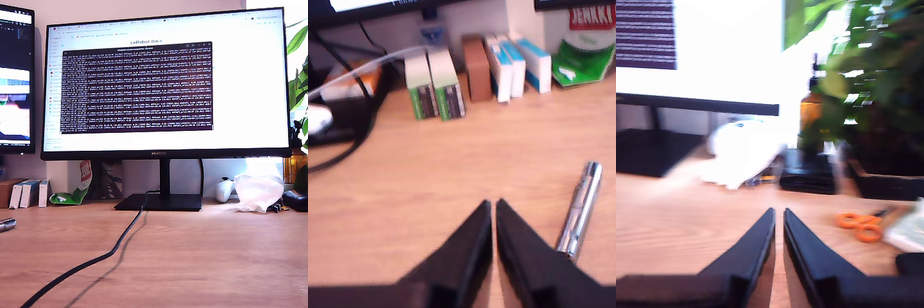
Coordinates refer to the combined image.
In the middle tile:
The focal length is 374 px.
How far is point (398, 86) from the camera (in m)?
0.603
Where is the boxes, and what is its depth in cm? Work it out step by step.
Location: (483, 75)
Edge pixels: (465, 69), (489, 66)
Size in pixels = sqrt((489 - 465)**2 + (69 - 66)**2) = 24 px
Physical size ~ 3.1 cm
Distance = focal length * physical size / size in pixels = 374 * 3.1 / 24 = 48.3 cm
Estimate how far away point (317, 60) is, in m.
0.628
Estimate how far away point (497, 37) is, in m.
0.578
